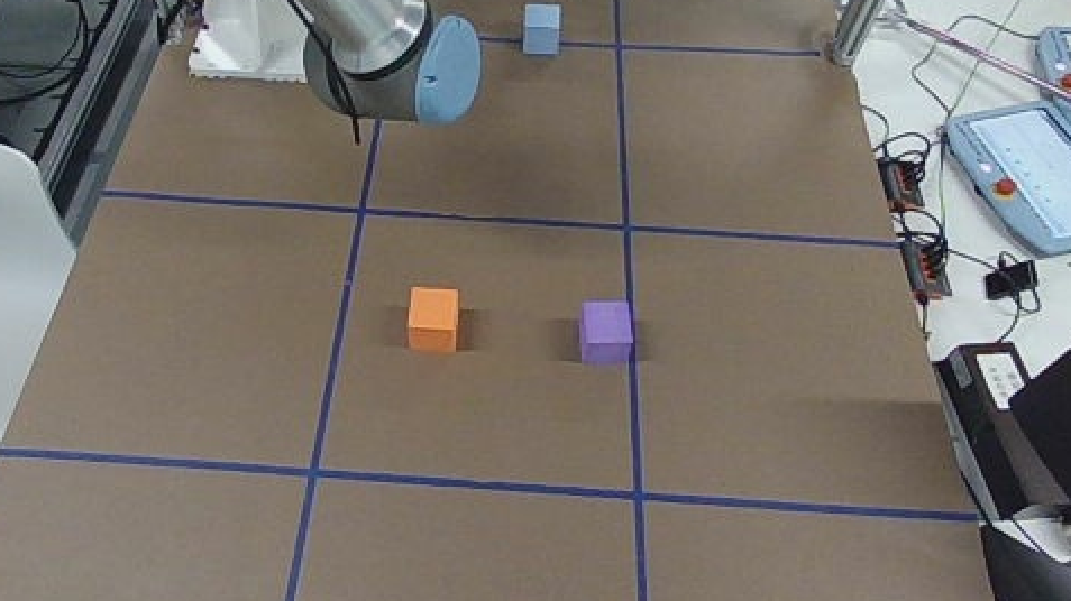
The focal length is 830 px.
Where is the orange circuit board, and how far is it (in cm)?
(926, 261), 127.7 cm
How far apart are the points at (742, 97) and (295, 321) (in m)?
0.82
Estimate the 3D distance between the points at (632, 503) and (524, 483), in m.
0.13
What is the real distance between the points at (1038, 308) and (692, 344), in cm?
59.2
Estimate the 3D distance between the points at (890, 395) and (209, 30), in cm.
121.3
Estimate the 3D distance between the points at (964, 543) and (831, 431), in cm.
18.2
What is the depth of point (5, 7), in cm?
259.5
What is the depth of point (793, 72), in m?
1.42
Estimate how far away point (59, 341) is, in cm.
111.8
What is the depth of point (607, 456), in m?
1.03
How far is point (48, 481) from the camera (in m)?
1.01
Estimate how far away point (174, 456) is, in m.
1.03
